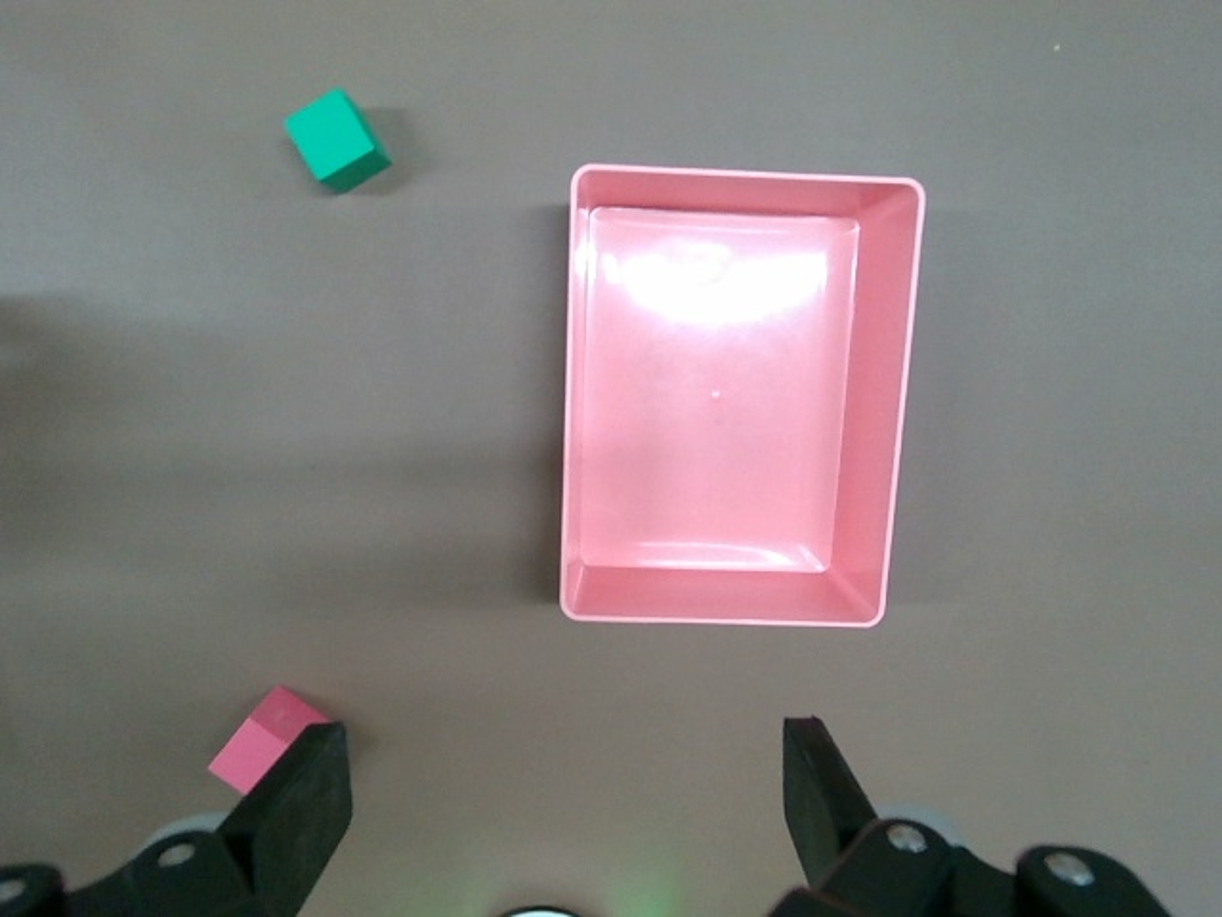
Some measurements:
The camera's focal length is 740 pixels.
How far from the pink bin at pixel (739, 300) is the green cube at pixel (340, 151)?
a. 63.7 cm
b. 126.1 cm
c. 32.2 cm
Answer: c.
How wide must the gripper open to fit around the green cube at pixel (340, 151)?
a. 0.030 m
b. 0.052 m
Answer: b.
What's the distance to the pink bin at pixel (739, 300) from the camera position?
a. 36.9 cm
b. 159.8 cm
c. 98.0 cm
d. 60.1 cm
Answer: d.
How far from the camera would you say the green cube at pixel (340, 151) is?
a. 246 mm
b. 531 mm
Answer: b.
